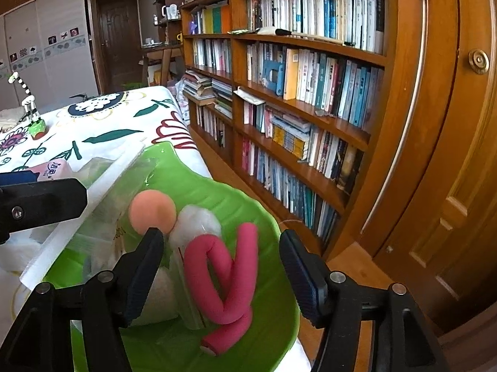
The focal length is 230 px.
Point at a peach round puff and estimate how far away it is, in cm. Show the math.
Pixel: (152, 210)
Opposite edges: (128, 212), (176, 212)
Span in the image = 176 - 128 = 48 px
Real span ≈ 3.6 cm
Distance = focal length · real span / span in the image = 230 · 3.6 / 48 = 17.2 cm
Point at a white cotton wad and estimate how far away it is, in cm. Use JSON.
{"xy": [196, 223], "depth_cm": 16.2}
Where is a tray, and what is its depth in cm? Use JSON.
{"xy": [256, 214], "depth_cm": 17.0}
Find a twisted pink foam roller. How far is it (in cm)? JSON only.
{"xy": [227, 276], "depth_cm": 13.0}
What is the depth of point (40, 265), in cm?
9.4
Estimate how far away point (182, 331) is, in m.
0.124
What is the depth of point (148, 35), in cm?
364.9
